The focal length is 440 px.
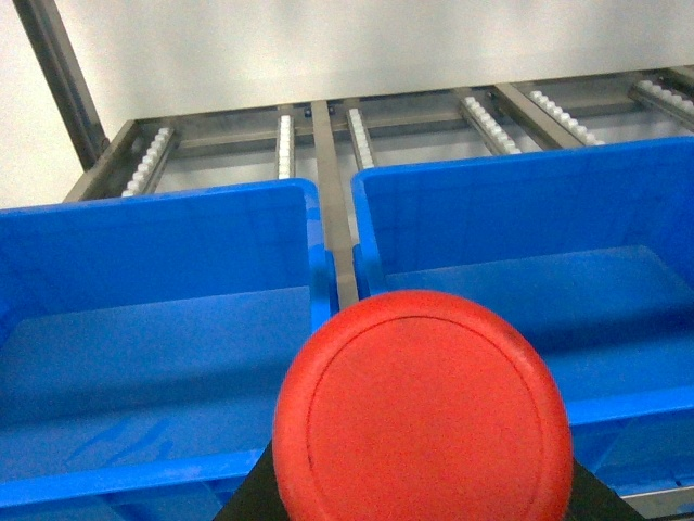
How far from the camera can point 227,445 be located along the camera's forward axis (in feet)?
1.42

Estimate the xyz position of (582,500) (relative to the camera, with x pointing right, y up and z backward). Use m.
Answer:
(0.033, -0.034, -0.061)

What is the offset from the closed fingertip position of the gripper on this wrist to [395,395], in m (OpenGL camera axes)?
(-0.002, 0.002, 0.032)

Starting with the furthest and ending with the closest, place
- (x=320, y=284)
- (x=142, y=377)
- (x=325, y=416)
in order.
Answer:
(x=142, y=377)
(x=320, y=284)
(x=325, y=416)

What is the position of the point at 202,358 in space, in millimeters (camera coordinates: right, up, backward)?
(-176, -108, -509)

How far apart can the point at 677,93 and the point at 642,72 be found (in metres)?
0.11

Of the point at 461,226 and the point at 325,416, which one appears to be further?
the point at 461,226

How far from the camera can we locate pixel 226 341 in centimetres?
52.4

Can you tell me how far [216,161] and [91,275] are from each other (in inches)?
24.99

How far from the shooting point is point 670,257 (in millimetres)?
558

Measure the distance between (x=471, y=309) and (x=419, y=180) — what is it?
0.44 meters

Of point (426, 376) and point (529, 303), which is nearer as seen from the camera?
point (426, 376)

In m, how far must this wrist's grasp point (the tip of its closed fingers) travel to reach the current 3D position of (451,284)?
0.48

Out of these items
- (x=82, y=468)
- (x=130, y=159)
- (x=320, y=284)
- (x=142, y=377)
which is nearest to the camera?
(x=320, y=284)

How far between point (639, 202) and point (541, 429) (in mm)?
612

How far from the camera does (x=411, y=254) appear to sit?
564 millimetres

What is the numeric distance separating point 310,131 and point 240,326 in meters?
0.67

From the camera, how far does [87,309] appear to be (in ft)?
1.87

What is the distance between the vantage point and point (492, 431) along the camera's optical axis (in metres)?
0.05

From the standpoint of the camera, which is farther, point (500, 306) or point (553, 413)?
point (500, 306)

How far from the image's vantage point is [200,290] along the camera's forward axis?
0.56 m

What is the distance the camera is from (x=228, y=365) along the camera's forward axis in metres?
0.50

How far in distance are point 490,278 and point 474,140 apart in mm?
659

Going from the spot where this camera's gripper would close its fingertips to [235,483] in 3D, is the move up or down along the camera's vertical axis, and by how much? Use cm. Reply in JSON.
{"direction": "down", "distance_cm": 10.4}

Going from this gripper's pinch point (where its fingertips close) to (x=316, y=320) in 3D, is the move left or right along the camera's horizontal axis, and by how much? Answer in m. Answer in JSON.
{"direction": "left", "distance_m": 0.037}

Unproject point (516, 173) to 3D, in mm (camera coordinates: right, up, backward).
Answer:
(190, 108, -504)

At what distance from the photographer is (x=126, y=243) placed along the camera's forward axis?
510 mm
